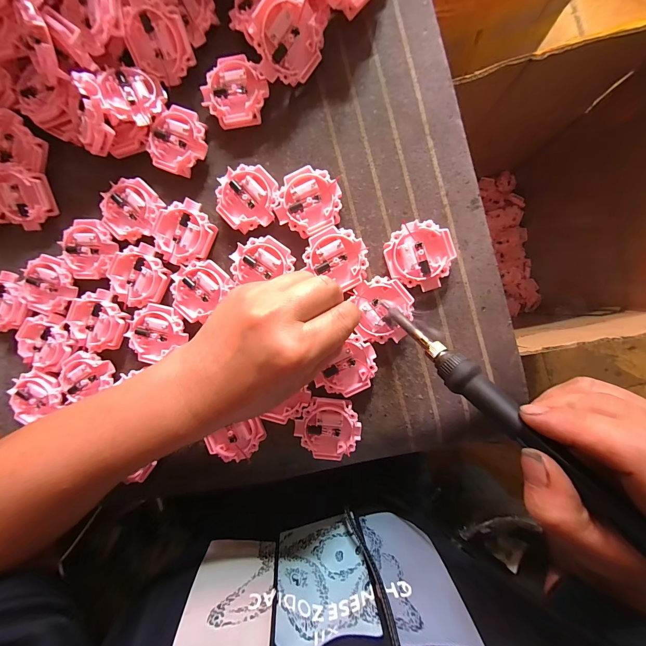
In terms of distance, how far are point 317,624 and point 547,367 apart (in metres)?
0.941

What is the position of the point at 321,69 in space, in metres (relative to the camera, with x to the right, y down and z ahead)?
(-0.001, -0.214, 0.251)

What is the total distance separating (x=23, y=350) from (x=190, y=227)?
20.3 centimetres

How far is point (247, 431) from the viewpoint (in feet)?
0.839

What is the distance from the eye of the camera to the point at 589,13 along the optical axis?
80.2 cm

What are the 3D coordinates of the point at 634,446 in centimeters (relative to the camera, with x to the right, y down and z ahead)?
(12.6, 5.0, 12.1)

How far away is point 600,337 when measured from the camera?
0.398 metres

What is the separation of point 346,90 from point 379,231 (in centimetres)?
12.2

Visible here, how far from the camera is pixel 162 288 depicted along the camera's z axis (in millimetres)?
264

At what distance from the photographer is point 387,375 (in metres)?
0.256

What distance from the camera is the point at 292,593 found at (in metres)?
0.226

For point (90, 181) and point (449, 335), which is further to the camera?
point (90, 181)

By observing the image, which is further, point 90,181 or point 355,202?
point 90,181

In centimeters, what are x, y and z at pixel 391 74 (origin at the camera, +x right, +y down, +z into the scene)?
(5.7, -20.6, 24.7)

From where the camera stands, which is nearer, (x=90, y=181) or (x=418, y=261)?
(x=418, y=261)

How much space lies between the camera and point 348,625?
207 mm

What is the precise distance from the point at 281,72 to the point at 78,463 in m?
0.313

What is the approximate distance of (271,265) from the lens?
9.77 inches

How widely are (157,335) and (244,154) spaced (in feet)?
0.584

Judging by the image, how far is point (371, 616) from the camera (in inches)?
8.24

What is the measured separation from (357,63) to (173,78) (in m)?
0.158
